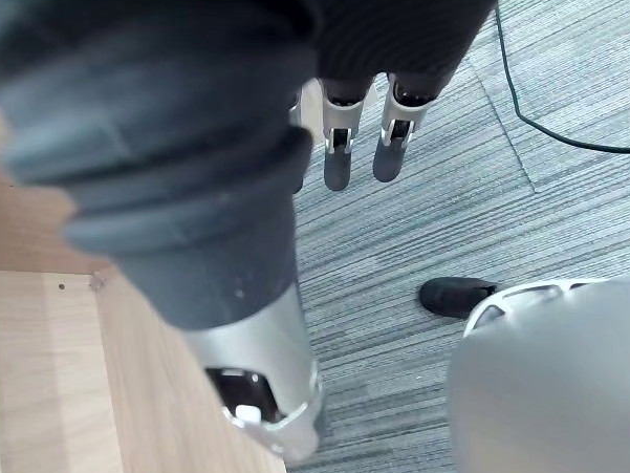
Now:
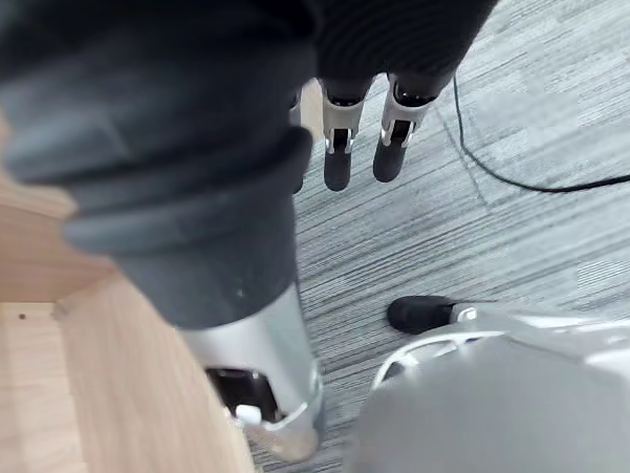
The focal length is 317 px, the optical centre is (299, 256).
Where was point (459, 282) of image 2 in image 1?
[497, 264]
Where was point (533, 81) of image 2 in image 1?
[585, 51]
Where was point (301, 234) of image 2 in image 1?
[331, 213]
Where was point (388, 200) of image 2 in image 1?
[425, 178]
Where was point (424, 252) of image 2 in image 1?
[461, 232]
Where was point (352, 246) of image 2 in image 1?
[385, 226]
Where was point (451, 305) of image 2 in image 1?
[488, 288]
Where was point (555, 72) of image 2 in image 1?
[609, 43]
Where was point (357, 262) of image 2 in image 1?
[390, 242]
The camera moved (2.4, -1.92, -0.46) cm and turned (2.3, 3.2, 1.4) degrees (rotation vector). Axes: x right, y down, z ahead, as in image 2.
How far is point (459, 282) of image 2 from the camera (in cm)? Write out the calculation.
Match in image 1: (497, 264)
Lens distortion: small
Without the rotation = (497, 264) rotated by (-2.3, -3.2, -1.4) degrees = (474, 272)
Disparity in x = 474 - 459 = 15 px
Pixels from centre = 474 - 299 = 175 px
Depth = (focal length × move right - pixels from centre × move ahead) / disparity = (317 × 2.4 - 175 × (-0.46)) / 15 = (760.8 - (-80.5)) / 15 = 841.3 / 15 = 56.1 cm
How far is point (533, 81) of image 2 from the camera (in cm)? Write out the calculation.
Match in image 1: (585, 51)
Lens distortion: too large to triangulate
Depth ≈ 55.5 cm
